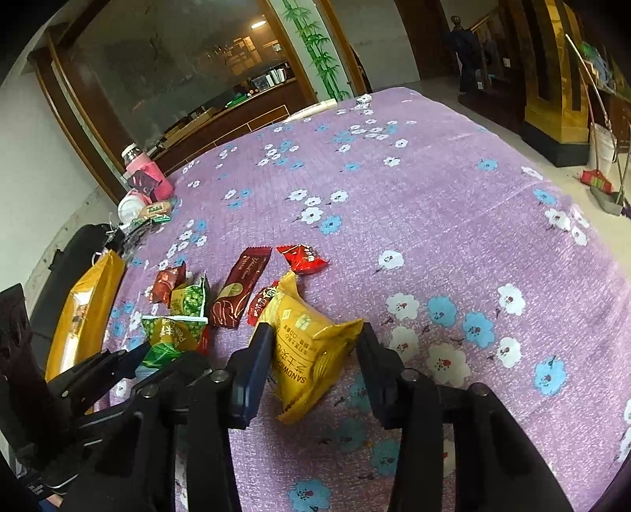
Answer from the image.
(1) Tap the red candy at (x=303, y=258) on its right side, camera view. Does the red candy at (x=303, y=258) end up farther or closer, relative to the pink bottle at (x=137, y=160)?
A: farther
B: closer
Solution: B: closer
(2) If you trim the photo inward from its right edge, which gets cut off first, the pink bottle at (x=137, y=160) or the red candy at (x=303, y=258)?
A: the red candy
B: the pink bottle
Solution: A: the red candy
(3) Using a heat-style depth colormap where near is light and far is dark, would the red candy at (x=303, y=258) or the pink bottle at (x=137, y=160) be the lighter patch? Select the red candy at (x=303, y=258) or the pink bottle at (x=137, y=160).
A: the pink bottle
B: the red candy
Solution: B: the red candy
